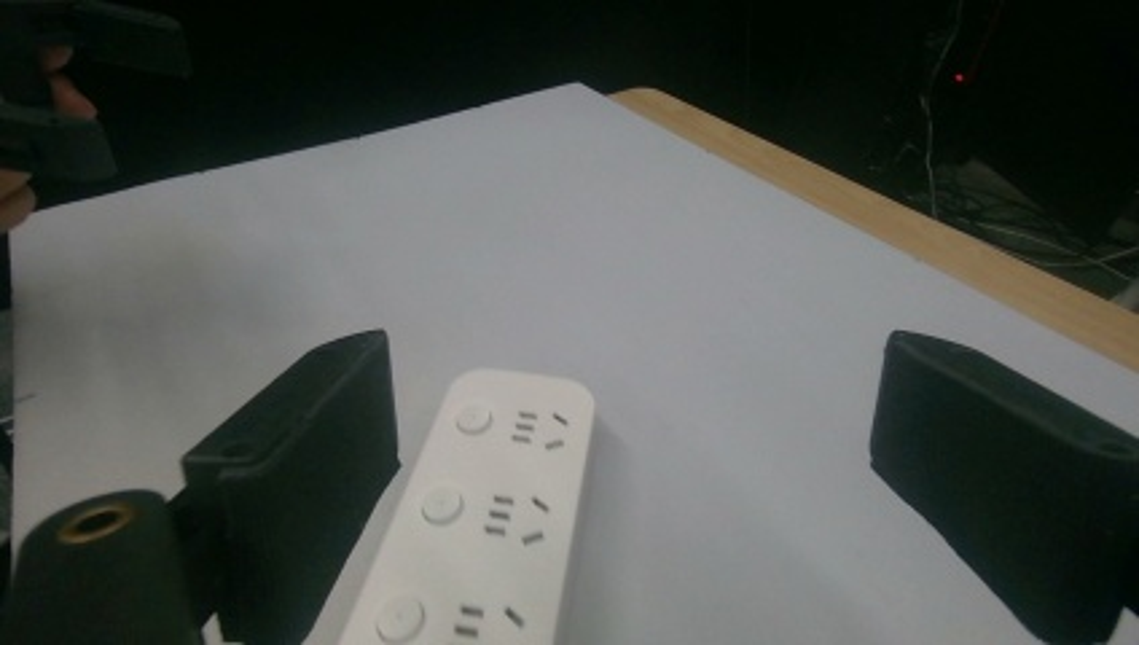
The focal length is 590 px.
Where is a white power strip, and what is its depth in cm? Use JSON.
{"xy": [471, 536], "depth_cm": 21.0}
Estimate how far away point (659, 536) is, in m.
0.247
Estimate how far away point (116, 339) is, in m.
0.323
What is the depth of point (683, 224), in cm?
43.2
